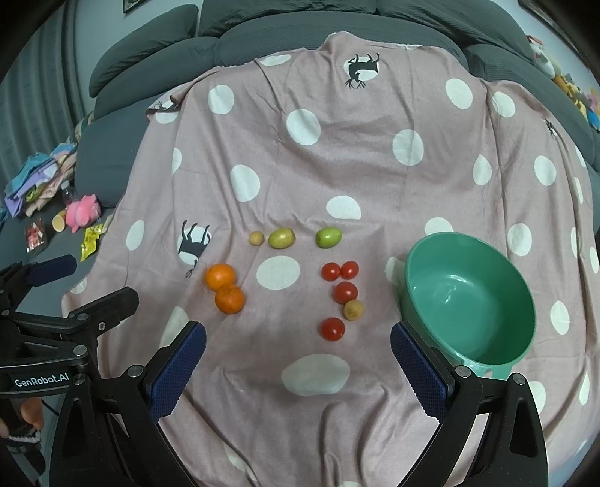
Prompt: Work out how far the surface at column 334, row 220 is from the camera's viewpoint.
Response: About 39.6 centimeters.

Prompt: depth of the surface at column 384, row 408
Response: About 17.4 centimeters.

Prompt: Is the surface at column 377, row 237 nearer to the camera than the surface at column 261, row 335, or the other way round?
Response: The surface at column 261, row 335.

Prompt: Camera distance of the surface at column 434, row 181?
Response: About 39.6 centimeters.

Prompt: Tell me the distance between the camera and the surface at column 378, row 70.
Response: About 31.0 centimeters.

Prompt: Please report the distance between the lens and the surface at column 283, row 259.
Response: About 38.1 centimeters.

